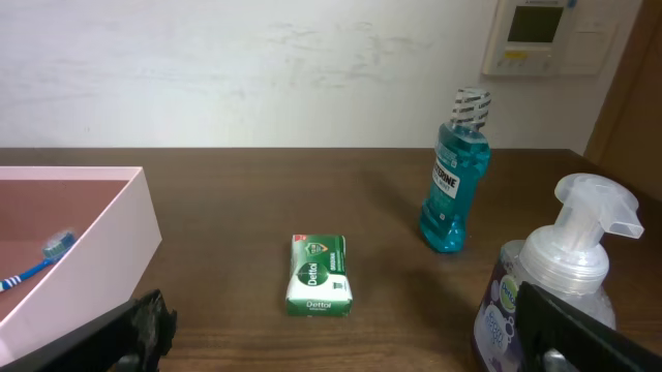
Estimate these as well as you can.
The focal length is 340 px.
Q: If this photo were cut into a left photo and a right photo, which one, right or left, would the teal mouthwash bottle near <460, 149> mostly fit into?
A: right
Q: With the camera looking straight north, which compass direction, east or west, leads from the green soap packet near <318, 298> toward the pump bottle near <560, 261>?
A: east
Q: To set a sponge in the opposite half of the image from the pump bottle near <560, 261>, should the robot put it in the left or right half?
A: left
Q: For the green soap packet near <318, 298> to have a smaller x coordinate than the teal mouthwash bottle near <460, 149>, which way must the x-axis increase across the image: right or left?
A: right
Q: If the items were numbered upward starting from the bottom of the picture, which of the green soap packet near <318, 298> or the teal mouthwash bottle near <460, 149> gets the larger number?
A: the teal mouthwash bottle
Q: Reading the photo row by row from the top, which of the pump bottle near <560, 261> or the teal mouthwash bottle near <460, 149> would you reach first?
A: the teal mouthwash bottle
